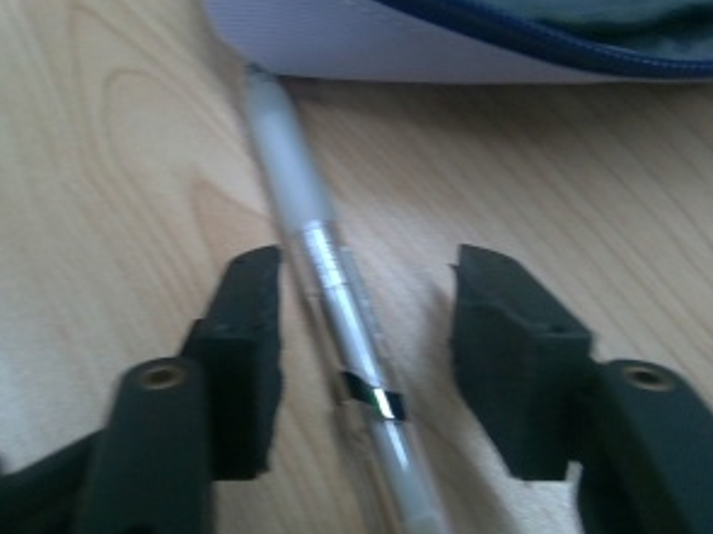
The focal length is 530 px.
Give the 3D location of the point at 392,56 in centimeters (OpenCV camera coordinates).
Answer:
(0.7, -4.2, 10.6)

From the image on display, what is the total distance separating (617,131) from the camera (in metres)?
0.134

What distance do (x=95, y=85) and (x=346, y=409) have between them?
104 mm

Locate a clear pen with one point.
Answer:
[344, 320]

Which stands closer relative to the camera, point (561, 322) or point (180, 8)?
point (561, 322)

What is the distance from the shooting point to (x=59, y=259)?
0.114m

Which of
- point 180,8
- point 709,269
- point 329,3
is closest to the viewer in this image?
point 329,3

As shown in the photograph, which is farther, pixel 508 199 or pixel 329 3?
pixel 508 199

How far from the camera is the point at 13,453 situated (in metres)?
0.099

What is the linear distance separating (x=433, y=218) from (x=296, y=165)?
34 mm

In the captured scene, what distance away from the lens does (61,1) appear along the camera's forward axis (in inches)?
5.56

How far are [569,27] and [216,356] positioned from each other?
11.5 cm

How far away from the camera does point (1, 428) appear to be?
10.0 cm

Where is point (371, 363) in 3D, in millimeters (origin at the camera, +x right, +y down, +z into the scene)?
(3, 19, 105)

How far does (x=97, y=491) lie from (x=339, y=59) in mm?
93

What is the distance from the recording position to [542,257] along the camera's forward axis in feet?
0.394

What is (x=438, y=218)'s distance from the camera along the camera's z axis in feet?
0.401

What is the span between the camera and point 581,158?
0.130 metres
